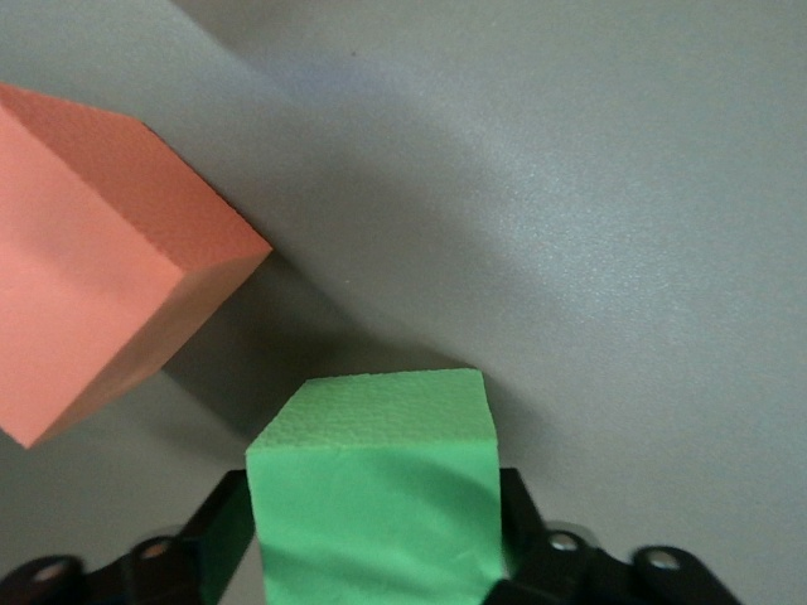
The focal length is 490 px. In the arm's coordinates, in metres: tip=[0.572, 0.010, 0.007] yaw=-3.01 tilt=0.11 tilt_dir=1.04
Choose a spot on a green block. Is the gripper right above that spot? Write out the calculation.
Green block: pixel (372, 498)
Going straight down, the gripper lands at: (374, 482)
Offset right in the image ≈ 0.005 m
Offset up in the image ≈ 0.025 m (as if seen from straight overhead; perspective puts the point's pixel below the landing spot)
Image right, in the arm's axes = (cos(yaw), sin(yaw)) = (cos(-3.01), sin(-3.01)) = (-0.991, -0.131)
Image up, in the arm's axes = (-sin(yaw), cos(yaw)) = (0.131, -0.991)
Move = offset right × image right + offset up × image up = 0.005 × (-0.991, -0.131) + 0.025 × (0.131, -0.991) = (-0.002, -0.025) m
New position = tip + move = (0.572, 0.010) + (-0.002, -0.025) = (0.570, -0.015) m
Distance to move = √((-0.002)² + (-0.025)²) = 0.025 m
Lined up (within 0.02 m)? 0.025 ≥ 0.02, so no
